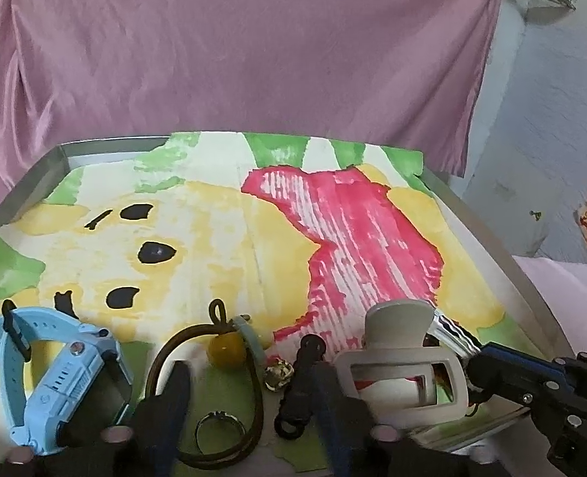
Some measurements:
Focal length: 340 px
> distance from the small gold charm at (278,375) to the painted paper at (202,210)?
0.138 meters
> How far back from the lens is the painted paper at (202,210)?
0.231 meters
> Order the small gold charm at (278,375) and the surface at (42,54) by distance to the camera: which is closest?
The small gold charm at (278,375)
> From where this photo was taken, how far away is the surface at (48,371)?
0.077 meters
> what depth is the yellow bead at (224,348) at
0.130 meters
